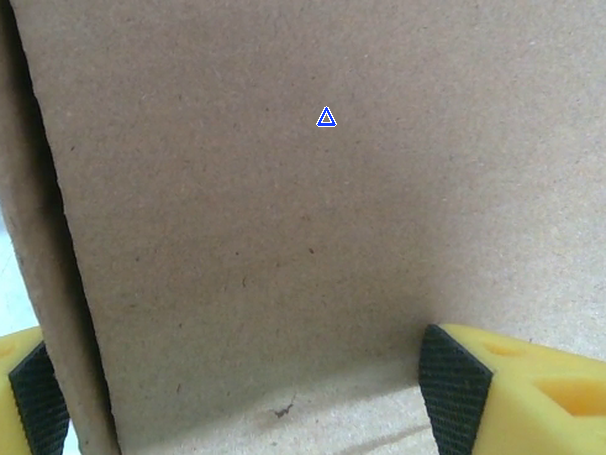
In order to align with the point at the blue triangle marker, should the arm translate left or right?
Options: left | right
right
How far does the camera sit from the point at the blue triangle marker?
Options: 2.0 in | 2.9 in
2.9 in
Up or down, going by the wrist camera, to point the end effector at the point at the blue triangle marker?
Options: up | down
up
